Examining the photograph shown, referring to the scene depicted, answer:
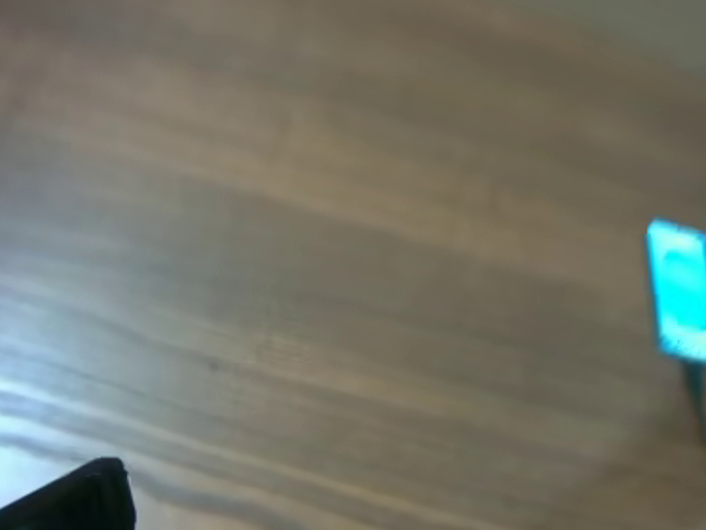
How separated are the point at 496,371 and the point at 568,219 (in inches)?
7.49

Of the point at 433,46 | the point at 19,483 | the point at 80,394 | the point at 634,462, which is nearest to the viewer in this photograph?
the point at 19,483

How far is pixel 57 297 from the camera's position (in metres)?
0.45

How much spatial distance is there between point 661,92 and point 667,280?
0.30 m

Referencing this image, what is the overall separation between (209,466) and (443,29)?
1.739ft

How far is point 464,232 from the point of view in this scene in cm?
54.3

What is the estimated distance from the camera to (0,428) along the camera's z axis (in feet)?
1.29

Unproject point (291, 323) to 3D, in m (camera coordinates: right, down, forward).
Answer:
(-0.044, 0.044, 0.465)

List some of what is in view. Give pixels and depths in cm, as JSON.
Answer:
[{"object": "phone", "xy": [682, 291], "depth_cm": 55.2}]

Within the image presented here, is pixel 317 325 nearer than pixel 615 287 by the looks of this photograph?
Yes

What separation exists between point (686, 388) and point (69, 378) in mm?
475

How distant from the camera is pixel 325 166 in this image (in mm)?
553

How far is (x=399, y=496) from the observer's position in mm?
411

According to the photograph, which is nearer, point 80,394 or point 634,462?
point 80,394

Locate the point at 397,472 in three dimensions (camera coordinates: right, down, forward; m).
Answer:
(0.031, 0.142, 0.420)

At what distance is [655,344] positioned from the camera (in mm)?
517

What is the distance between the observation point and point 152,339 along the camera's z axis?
0.44 metres

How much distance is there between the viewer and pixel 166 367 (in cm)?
43.2
